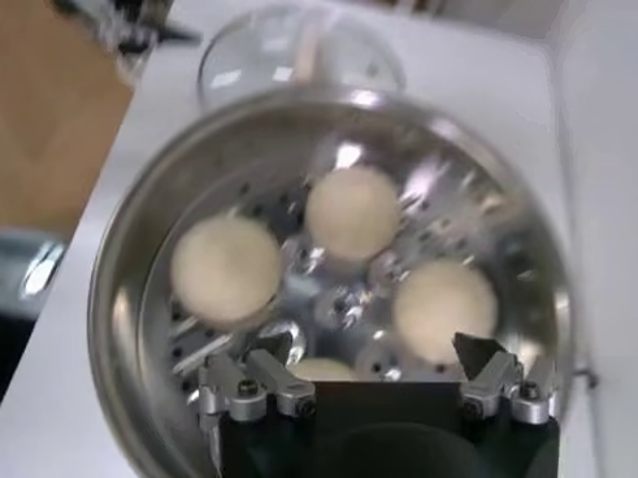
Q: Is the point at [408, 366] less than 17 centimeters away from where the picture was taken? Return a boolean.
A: false
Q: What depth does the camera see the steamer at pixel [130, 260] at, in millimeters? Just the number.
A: 278
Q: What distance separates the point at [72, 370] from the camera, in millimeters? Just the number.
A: 434
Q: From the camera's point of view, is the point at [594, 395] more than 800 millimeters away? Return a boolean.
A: false
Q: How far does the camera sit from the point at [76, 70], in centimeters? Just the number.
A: 150.3
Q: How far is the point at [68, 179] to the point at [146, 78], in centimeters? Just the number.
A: 90.7
